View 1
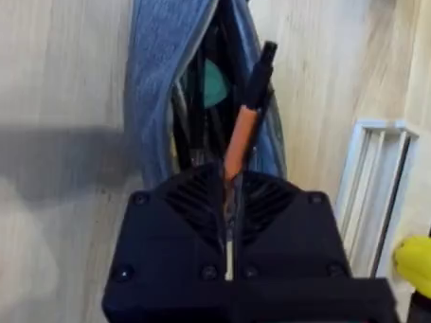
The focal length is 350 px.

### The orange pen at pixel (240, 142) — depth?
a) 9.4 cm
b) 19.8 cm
b)

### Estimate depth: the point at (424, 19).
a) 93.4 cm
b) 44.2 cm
b)

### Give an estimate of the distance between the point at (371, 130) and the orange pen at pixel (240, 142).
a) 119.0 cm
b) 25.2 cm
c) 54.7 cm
b)

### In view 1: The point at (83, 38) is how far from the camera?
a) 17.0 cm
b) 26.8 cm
b)

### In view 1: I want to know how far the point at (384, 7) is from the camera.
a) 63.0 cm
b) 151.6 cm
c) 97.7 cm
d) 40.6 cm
d)

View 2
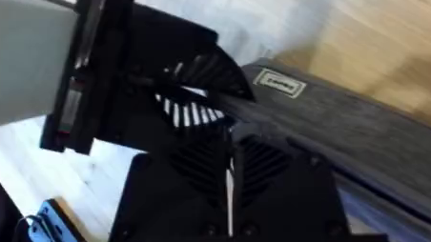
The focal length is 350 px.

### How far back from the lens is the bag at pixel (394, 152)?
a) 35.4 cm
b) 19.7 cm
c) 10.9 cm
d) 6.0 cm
b)

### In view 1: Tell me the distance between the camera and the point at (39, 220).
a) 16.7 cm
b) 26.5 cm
b)

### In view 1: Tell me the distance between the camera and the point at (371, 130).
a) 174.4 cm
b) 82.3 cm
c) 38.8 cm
c)

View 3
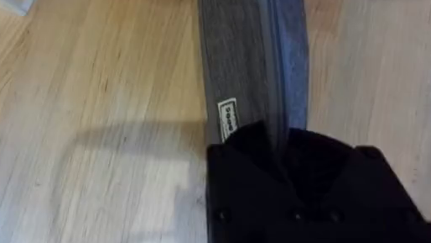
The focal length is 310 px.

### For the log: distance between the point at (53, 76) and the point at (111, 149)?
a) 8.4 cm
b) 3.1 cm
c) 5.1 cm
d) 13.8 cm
a)

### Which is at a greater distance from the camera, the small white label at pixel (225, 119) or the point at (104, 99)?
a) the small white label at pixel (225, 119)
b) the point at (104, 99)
b)

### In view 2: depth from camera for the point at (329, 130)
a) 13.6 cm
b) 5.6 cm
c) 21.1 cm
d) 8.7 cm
c)

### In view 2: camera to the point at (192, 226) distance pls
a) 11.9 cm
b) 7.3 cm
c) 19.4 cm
a)

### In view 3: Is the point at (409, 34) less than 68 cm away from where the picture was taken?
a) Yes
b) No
a)

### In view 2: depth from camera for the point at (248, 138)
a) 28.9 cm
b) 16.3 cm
b)

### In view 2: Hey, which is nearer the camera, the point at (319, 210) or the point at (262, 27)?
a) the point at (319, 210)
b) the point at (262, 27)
a)

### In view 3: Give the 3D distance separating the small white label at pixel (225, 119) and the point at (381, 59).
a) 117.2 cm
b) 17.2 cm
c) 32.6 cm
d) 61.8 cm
b)

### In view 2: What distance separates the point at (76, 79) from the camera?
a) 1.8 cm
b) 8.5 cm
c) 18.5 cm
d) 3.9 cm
c)

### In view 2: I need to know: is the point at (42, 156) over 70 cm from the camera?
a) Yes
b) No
b)

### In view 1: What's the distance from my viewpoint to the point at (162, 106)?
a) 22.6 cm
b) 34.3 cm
a)

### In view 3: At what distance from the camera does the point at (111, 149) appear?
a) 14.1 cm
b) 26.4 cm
b)

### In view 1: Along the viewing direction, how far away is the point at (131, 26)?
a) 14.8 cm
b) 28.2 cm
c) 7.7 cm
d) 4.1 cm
b)

